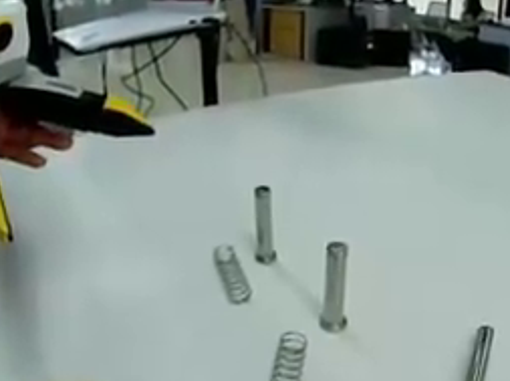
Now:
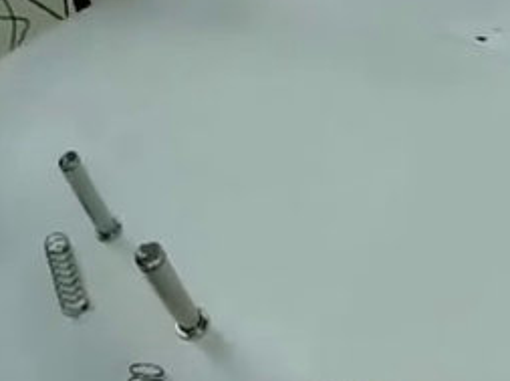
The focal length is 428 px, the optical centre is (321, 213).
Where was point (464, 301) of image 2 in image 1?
out of view
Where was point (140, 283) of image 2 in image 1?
[290, 293]
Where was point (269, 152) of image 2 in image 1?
[393, 232]
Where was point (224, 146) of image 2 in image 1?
[359, 222]
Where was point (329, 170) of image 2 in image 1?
[438, 249]
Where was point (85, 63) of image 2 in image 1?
[232, 144]
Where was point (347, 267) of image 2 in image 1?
[450, 307]
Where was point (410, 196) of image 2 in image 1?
[495, 273]
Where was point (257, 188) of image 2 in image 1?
[384, 252]
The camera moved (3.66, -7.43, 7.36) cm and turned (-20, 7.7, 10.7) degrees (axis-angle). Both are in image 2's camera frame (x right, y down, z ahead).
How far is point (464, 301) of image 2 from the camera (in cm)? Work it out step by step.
In image 1: out of view, so can't triangulate
Depth by eye ≈ 19.0 cm
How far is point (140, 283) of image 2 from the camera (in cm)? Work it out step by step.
In image 1: (290, 293)
Lens distortion: too large to triangulate
Depth by eye ≈ 20.5 cm
